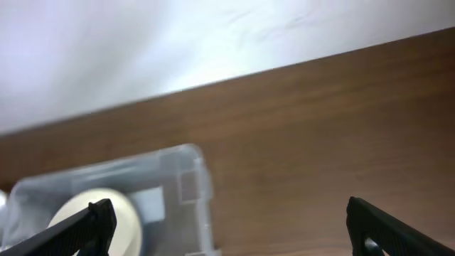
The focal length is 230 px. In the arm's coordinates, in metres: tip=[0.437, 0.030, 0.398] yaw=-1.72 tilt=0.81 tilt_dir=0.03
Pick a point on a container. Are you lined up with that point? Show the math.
Container: at (186, 174)
Spot straight below the gripper: (262, 214)
Offset right in the image ≈ -0.167 m
Offset up in the image ≈ 0.083 m
Image right, in the arm's axes = (cos(yaw), sin(yaw)) = (cos(-1.72), sin(-1.72)) = (-0.149, -0.989)
Image up, in the arm's axes = (-sin(yaw), cos(yaw)) = (0.989, -0.149)
Move = offset right × image right + offset up × image up = -0.167 × (-0.149, -0.989) + 0.083 × (0.989, -0.149) = (0.107, 0.153) m
Target = tip + move = (0.437, 0.030) + (0.107, 0.153) = (0.544, 0.183) m
Length of the move = √(0.107² + 0.153²) = 0.187 m
Lined up (within 0.02 m)? 0.187 ≥ 0.02, so no
